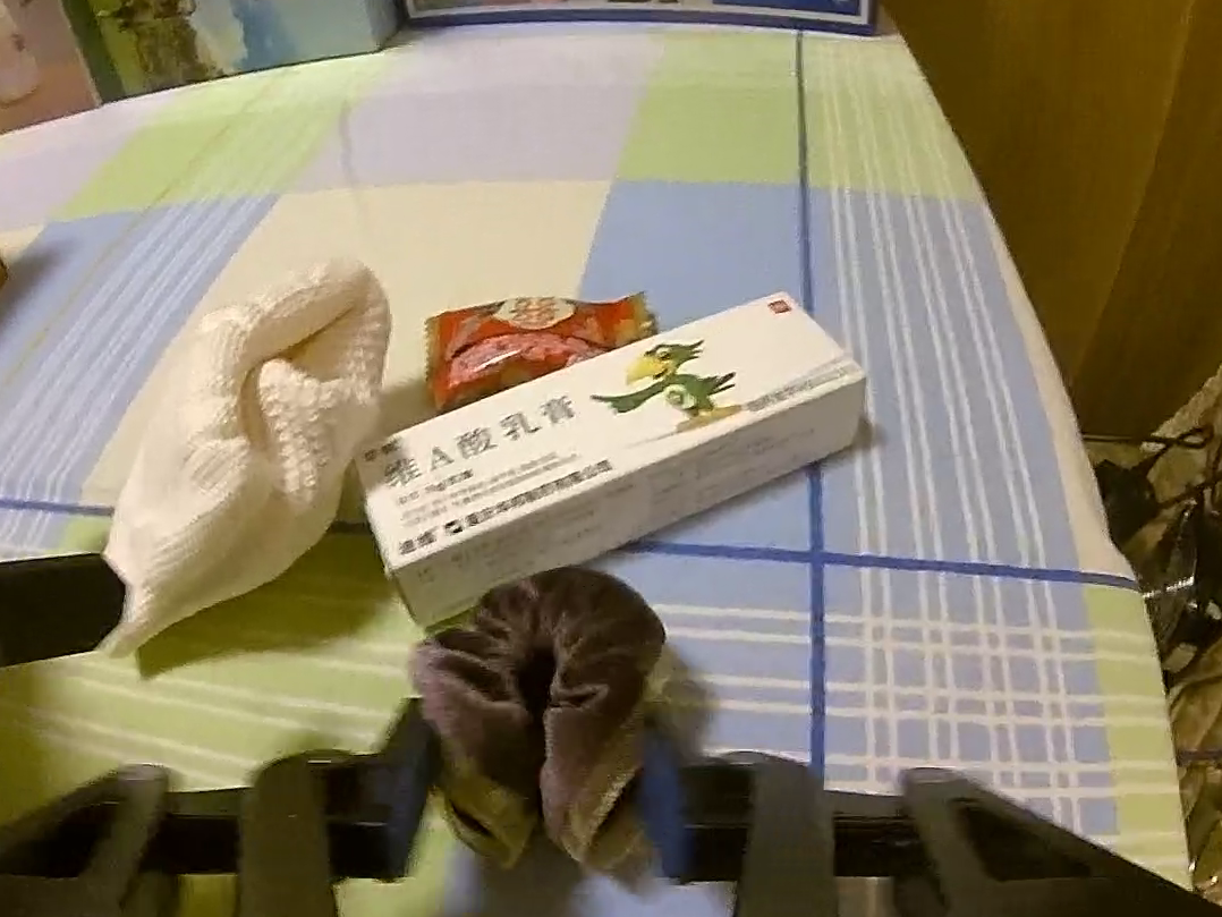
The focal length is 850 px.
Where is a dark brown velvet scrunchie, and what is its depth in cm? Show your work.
Location: (532, 693)
Edge pixels: (422, 701), (641, 727)
Size in the image = √((641 − 422)² + (727 − 701)²) = 221 px
Physical size ≈ 3.5 cm
Depth = focal length × physical size ÷ size in the image = 850 × 3.5 ÷ 221 = 13.5 cm
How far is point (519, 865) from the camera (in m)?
0.166
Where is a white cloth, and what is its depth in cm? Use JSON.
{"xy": [266, 401], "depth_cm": 18.0}
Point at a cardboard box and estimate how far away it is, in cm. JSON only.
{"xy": [563, 467], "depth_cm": 19.4}
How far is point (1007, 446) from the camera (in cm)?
21.5
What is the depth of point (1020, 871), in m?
0.069
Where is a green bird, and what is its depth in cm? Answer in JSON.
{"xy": [658, 370], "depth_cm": 20.9}
